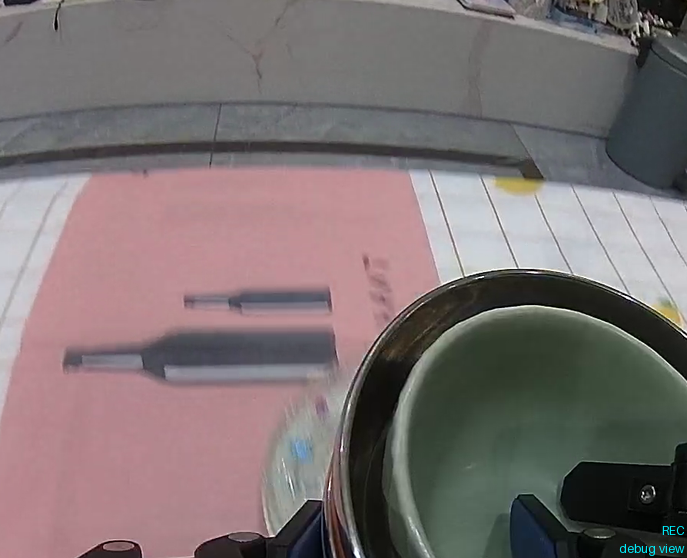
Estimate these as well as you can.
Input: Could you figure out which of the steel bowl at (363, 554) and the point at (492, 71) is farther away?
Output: The point at (492, 71)
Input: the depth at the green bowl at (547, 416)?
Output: 14.8 cm
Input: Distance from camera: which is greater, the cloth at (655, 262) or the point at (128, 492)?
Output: The cloth at (655, 262)
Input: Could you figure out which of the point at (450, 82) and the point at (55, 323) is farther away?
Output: The point at (450, 82)
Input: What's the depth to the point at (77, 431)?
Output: 30.5 cm
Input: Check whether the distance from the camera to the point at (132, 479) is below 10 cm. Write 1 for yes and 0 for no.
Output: 0
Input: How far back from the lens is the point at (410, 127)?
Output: 147.4 cm
